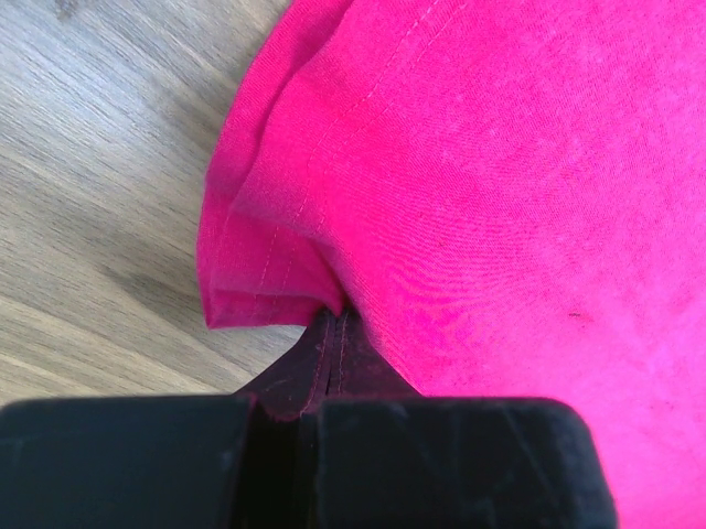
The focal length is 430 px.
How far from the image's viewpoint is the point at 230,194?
0.119 metres

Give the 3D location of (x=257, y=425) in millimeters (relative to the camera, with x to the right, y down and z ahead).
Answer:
(-9, 14, 40)

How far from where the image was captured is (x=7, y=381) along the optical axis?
0.454 ft

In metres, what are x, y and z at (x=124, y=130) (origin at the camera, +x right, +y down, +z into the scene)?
(-0.058, -0.035, 0.107)

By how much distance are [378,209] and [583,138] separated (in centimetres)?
6.8

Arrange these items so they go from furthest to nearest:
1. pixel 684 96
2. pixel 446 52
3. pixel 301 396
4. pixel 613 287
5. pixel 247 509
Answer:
pixel 613 287, pixel 684 96, pixel 446 52, pixel 301 396, pixel 247 509

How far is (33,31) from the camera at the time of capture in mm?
93

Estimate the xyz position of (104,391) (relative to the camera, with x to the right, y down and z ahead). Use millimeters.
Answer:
(-88, 42, 149)

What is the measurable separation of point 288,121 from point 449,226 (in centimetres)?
6.1

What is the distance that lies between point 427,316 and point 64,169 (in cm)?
12.1

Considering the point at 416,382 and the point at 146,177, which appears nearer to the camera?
the point at 146,177

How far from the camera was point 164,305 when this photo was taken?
136 mm

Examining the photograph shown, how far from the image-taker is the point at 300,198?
0.121 meters

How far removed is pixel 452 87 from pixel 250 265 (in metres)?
0.077

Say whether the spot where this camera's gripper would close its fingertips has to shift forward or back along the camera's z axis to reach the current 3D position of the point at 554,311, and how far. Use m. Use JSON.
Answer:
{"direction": "forward", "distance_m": 0.022}

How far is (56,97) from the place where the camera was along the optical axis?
100mm

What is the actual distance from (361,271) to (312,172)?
0.037m

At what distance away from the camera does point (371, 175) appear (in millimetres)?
126

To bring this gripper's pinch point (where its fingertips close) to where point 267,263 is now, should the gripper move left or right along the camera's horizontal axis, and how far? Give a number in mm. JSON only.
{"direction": "left", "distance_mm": 21}

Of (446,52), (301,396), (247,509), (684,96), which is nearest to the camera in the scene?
(247,509)

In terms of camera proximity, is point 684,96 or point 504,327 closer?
point 684,96

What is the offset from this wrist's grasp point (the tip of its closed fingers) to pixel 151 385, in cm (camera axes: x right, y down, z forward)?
(-6.6, 2.4, 0.2)

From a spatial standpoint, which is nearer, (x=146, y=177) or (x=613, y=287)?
(x=146, y=177)

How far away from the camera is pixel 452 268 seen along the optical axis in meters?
0.151

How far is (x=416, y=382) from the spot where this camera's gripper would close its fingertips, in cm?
5.1

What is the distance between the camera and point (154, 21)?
0.317ft

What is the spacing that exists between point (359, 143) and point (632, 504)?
312 mm
